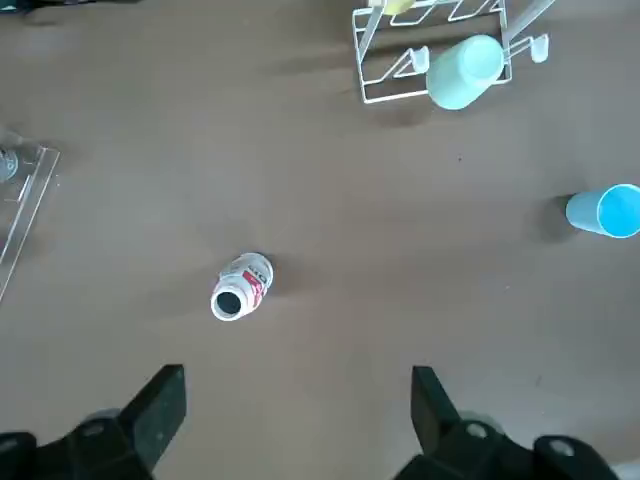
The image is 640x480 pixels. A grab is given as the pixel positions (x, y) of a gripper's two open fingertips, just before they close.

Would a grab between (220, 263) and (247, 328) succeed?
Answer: Yes

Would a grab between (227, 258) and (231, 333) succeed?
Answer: Yes

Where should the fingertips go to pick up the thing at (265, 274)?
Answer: [[228, 263], [242, 327]]

